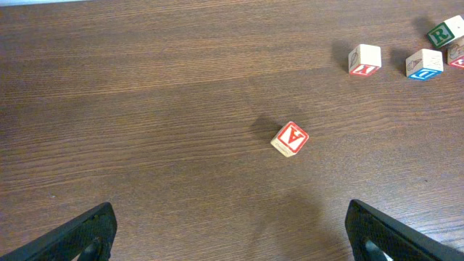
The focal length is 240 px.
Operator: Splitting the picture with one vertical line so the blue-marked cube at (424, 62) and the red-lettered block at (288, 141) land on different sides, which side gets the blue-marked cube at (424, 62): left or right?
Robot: right
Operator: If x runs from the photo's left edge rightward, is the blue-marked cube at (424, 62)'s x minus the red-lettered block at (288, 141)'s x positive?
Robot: yes
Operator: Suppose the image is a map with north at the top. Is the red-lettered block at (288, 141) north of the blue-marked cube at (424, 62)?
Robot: no
